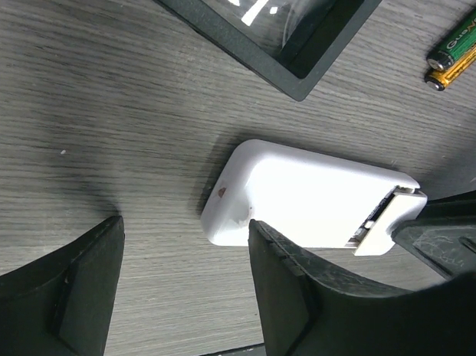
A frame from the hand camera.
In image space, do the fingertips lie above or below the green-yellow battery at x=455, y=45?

In the photo, the fingertips are below the green-yellow battery at x=455, y=45.

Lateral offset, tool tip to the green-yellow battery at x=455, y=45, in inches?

It's 4.8in right.

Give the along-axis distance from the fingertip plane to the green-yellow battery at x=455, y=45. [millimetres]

60mm.

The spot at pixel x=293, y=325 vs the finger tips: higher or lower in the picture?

In the picture, the spot at pixel x=293, y=325 appears lower than the finger tips.

